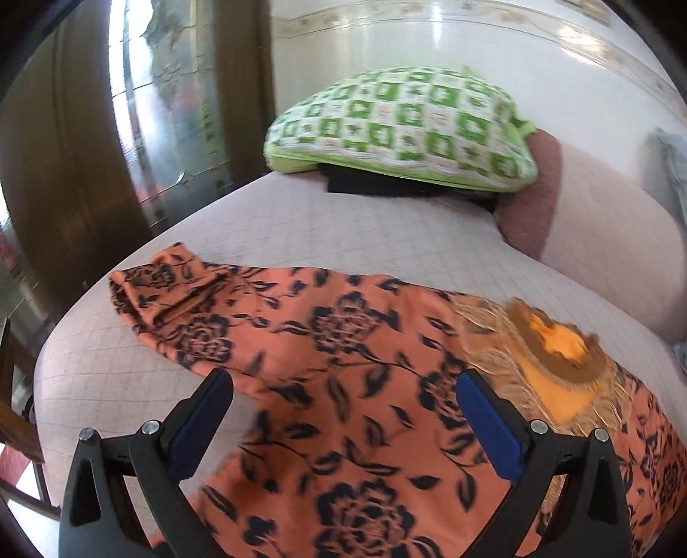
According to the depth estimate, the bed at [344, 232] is 15.0 in from the camera.
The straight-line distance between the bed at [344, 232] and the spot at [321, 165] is 7.4 in.
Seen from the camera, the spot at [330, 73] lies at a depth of 27.0 in.
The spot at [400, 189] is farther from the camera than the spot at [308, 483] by 11.0 in.
